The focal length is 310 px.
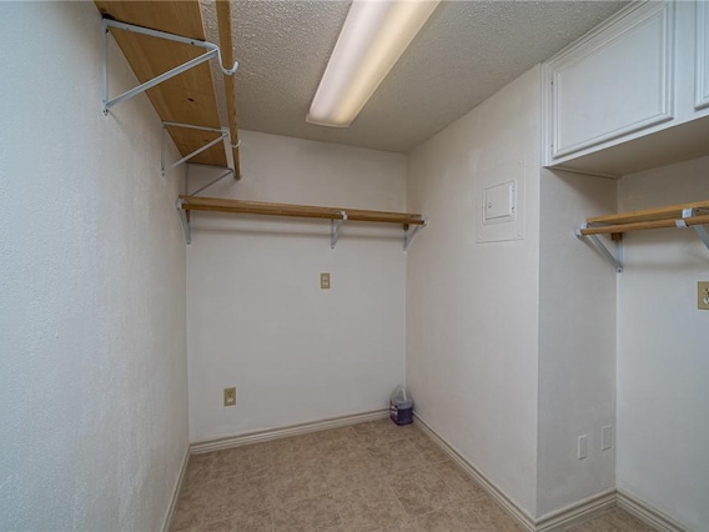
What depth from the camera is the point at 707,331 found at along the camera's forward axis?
1339 mm

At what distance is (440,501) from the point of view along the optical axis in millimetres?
1740

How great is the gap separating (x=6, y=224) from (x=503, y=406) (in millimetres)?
2058

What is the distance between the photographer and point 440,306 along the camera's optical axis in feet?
7.52

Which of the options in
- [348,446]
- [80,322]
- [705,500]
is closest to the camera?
[80,322]

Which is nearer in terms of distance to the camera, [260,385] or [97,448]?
[97,448]

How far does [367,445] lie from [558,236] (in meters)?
1.92

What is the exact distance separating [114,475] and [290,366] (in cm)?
151

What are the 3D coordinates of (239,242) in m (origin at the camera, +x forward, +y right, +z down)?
(2.34, -0.86, -0.17)

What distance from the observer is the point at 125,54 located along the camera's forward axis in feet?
3.41

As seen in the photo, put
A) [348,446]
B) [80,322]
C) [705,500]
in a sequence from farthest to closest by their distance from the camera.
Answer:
1. [348,446]
2. [705,500]
3. [80,322]

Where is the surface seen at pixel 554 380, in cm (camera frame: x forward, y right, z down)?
(154, 104, 59)

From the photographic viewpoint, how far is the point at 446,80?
1674mm

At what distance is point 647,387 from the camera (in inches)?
61.0

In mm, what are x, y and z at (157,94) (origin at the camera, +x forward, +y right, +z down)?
(1267, -787, -691)

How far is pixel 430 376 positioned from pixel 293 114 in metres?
2.18

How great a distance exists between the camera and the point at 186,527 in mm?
1606

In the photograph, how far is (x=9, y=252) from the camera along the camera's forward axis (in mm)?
578

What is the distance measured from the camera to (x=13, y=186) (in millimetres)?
591

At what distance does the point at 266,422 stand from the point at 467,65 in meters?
2.69

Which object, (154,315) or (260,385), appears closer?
(154,315)

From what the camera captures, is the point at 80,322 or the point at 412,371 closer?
the point at 80,322

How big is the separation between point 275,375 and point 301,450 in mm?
566
